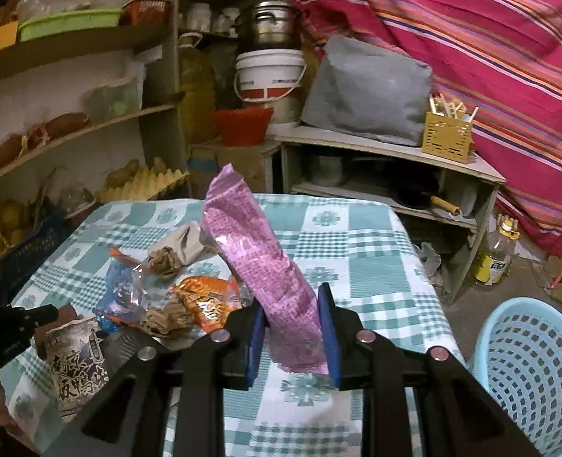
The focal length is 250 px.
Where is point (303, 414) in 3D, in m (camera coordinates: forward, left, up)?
(0.164, -0.017, -0.158)

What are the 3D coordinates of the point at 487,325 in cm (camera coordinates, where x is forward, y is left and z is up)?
(18.2, -22.6, -10.9)

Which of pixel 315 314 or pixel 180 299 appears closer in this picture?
pixel 315 314

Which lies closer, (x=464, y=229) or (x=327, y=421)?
(x=327, y=421)

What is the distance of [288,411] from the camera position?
168 millimetres

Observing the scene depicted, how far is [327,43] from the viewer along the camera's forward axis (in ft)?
2.270

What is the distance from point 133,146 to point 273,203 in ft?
2.542

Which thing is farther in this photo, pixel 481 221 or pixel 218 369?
pixel 481 221

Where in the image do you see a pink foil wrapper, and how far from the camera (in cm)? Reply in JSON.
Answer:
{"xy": [259, 251], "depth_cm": 10.7}

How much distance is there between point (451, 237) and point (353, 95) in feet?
2.235

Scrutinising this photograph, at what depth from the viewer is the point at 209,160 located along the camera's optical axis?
0.813 metres

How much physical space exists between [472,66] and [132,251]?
125.5 centimetres

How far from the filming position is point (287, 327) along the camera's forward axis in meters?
0.110

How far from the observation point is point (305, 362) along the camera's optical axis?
0.126 meters

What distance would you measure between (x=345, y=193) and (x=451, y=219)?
388 millimetres

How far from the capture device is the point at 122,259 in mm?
259

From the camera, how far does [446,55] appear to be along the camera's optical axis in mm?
625

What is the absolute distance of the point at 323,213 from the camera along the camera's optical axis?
0.449 meters
